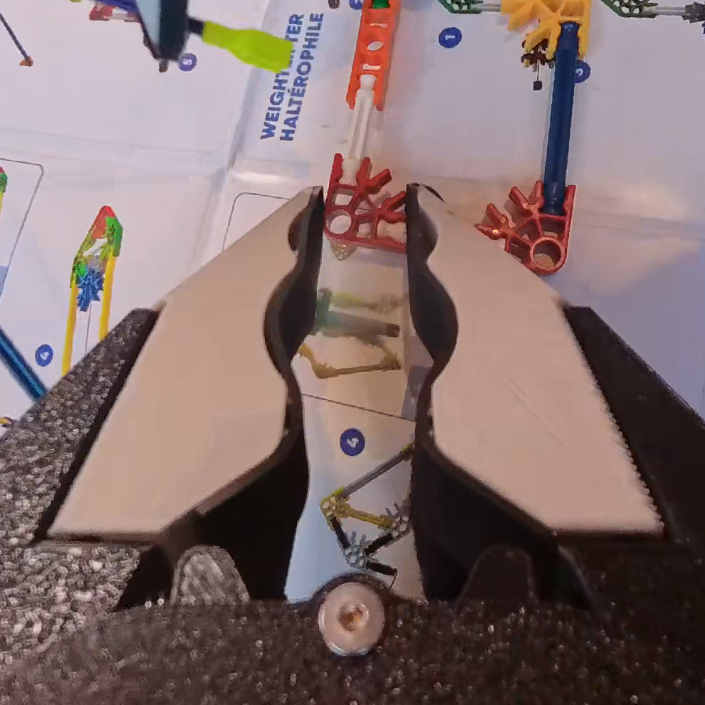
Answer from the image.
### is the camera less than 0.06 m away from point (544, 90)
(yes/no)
no

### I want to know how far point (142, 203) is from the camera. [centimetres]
about 18.3 cm

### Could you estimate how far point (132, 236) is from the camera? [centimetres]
about 18.3 cm

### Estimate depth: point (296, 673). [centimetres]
about 5.4 cm

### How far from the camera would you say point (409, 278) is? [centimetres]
about 14.5 cm

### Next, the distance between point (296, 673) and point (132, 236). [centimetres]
about 15.9 cm

